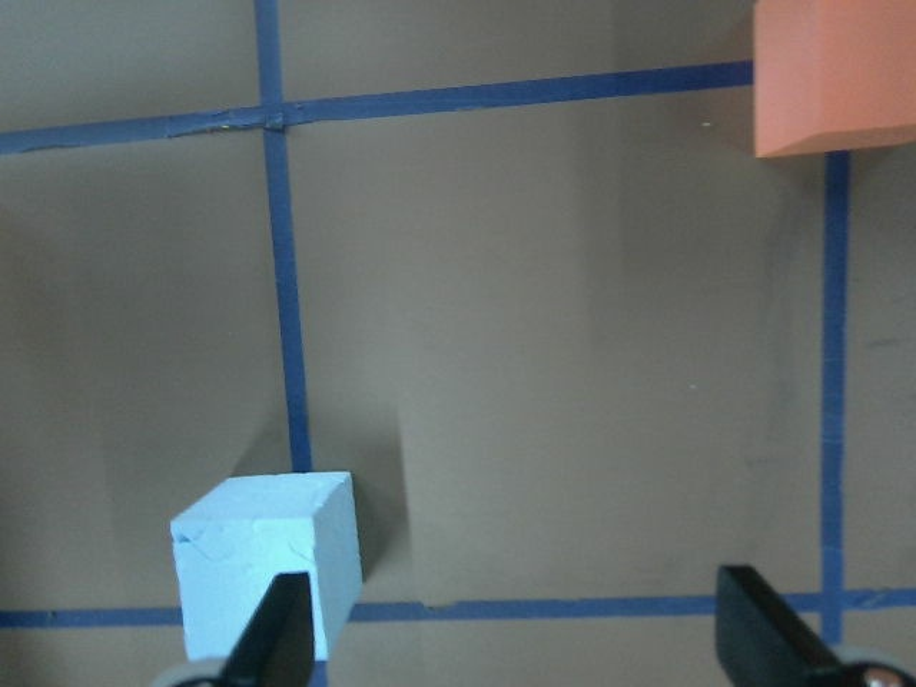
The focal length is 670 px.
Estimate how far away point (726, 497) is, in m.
0.30
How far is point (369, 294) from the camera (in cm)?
30.6
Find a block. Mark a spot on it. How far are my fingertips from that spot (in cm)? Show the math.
Where the fingertips would meet: at (510, 585), depth ≈ 16.0 cm
Block: at (262, 525), depth ≈ 25.9 cm
Ahead = object depth - fingertip depth = 25.9 - 16.0 = 9.9 cm
Right of the fingertips ≈ -8.9 cm
Down from the fingertips ≈ 1.3 cm
Straight-line distance = √(ahead² + right² + down²) = √(9.9² + (-8.9)² + 1.3²) = 13.4 cm
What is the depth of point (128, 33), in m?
0.30
